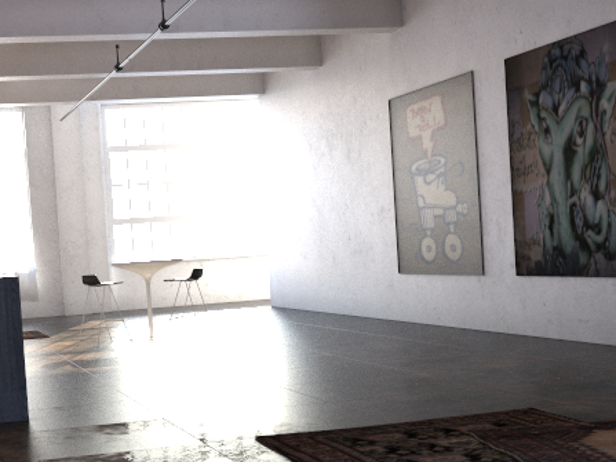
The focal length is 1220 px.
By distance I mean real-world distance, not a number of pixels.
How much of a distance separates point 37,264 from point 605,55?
43.5 ft

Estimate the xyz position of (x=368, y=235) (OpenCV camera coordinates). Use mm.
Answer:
(773, 60, 15942)

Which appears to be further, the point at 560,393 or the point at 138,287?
the point at 138,287

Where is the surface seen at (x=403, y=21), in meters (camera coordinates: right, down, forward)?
(1.09, -2.43, 14.53)

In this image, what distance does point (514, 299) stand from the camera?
12.3 metres

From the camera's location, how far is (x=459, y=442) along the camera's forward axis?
613 cm

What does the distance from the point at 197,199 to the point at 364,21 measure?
892cm

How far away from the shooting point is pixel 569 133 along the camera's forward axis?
11.2 metres

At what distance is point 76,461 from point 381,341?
21.1ft

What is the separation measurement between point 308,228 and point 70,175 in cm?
542

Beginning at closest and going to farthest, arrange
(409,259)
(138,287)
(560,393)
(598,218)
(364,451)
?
(364,451) → (560,393) → (598,218) → (409,259) → (138,287)

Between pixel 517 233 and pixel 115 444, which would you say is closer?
pixel 115 444

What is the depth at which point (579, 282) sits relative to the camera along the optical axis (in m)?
11.1

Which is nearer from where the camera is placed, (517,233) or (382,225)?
(517,233)

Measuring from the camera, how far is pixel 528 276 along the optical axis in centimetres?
1200

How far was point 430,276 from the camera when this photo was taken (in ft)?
46.5

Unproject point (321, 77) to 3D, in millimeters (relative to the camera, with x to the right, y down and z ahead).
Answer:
(176, -2134, 17321)

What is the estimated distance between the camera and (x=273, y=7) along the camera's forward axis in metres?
14.0

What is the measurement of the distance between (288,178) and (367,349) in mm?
7755

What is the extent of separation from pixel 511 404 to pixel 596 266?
369 cm

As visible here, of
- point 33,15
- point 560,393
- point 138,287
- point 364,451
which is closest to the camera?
point 364,451

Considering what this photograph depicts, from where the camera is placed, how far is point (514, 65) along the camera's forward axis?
1204 cm

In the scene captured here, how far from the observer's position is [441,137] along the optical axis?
13.7 meters
